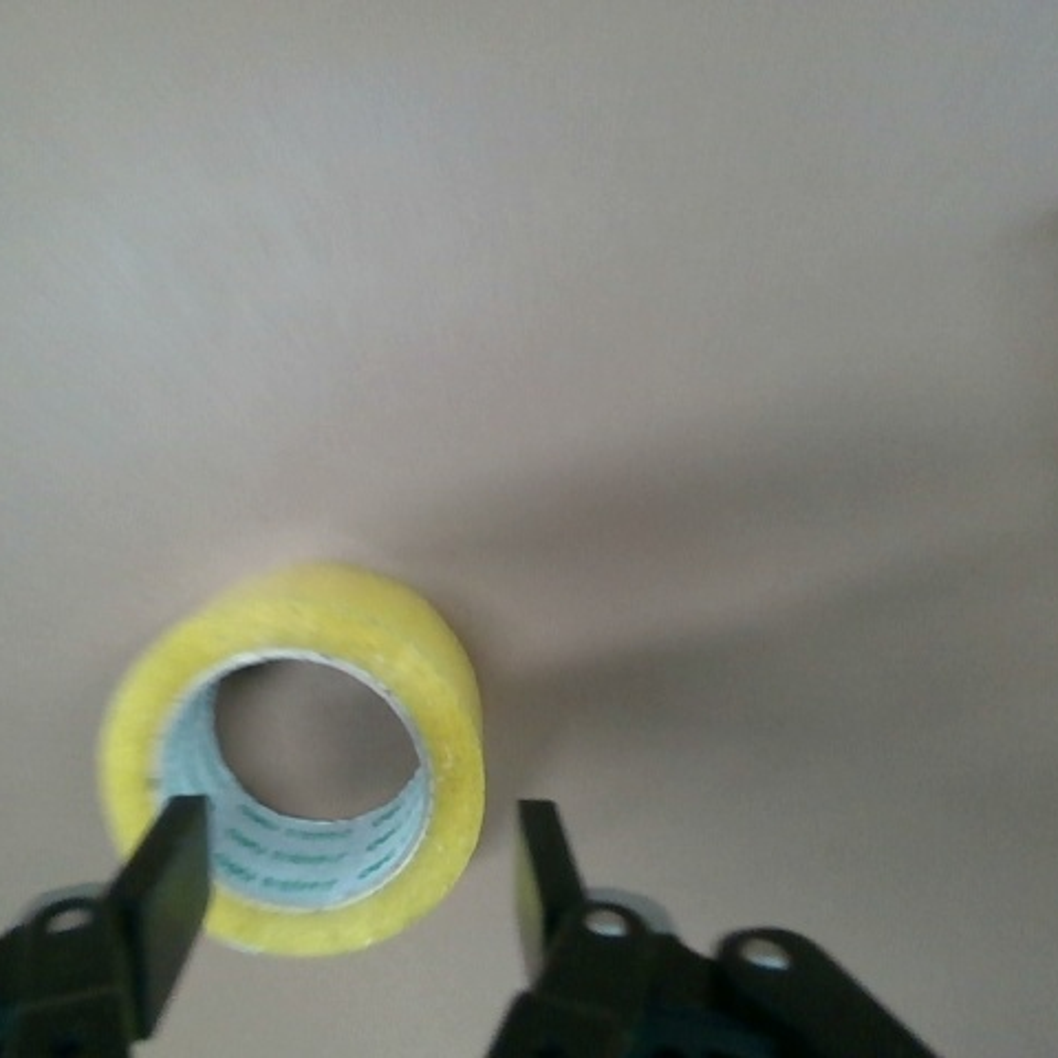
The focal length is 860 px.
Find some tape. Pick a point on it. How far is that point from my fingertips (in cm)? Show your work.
Where the fingertips would meet: at (368, 843), depth ≈ 16.4 cm
Tape: at (303, 887), depth ≈ 24.9 cm
Forward = object depth − fingertip depth = 24.9 − 16.4 = 8.5 cm
Right of the fingertips ≈ -2.5 cm
Down from the fingertips ≈ 4.4 cm
Total distance = √(forward² + right² + down²) = √(8.5² + (-2.5)² + 4.4²) = 9.9 cm
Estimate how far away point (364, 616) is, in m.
0.229
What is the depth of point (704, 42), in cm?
25.2
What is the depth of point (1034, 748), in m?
0.280
